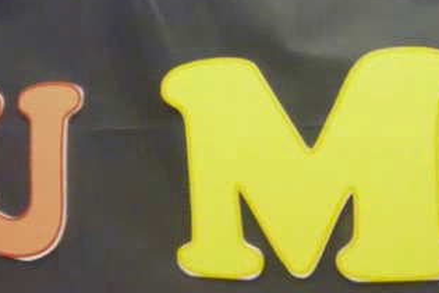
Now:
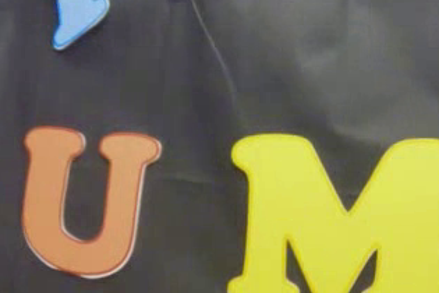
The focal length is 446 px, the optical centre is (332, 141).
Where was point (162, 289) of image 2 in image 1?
[107, 267]
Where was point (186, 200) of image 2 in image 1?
[116, 154]
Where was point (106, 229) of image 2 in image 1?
[35, 200]
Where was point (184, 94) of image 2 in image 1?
[106, 29]
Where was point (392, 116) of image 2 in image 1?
[356, 24]
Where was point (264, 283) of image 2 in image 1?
[218, 248]
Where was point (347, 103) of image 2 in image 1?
[298, 13]
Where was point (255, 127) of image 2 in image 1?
[188, 54]
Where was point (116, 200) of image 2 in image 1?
[41, 163]
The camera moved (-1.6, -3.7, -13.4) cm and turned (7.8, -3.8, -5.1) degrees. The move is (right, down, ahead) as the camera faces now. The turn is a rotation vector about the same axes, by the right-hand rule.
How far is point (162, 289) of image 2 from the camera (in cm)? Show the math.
In image 1: (107, 267)
Lens distortion: too large to triangulate
Depth by eye ~ 65.2 cm
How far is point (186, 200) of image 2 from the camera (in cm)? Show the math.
In image 1: (116, 154)
Lens distortion: too large to triangulate
Depth by eye ~ 67.4 cm
